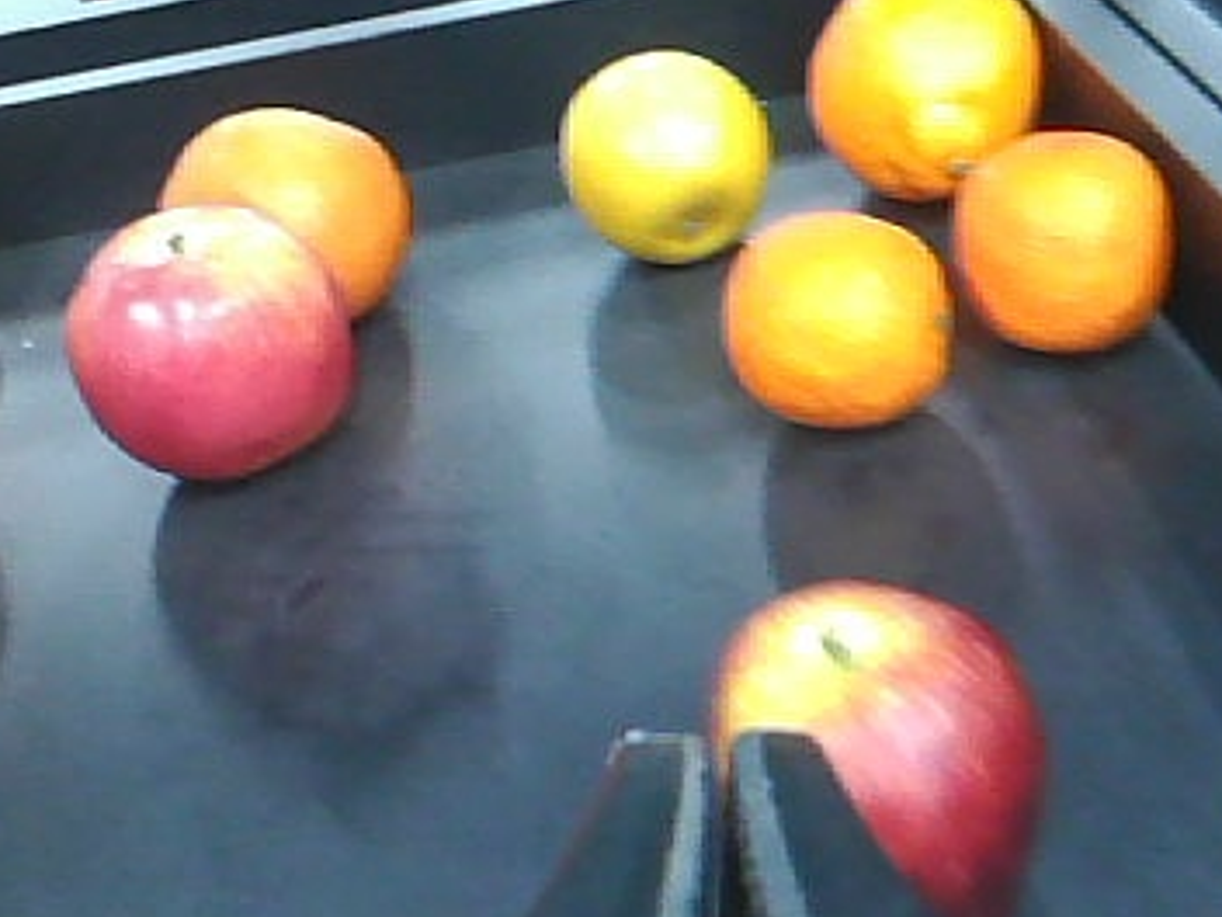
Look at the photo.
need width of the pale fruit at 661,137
3.4 in

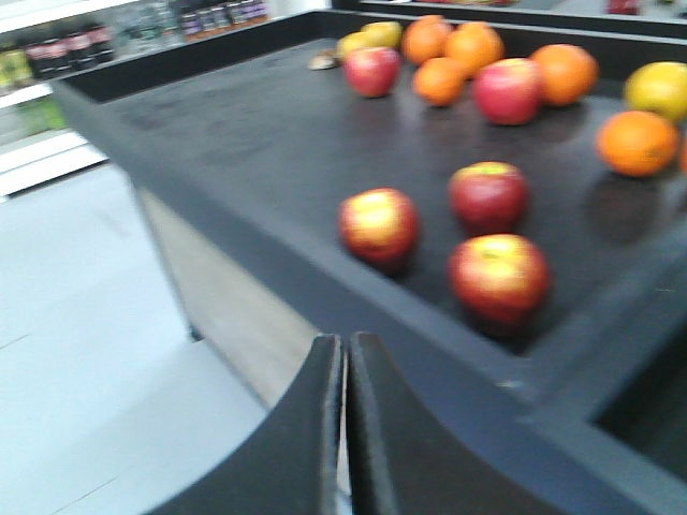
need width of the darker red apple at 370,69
4.0 in

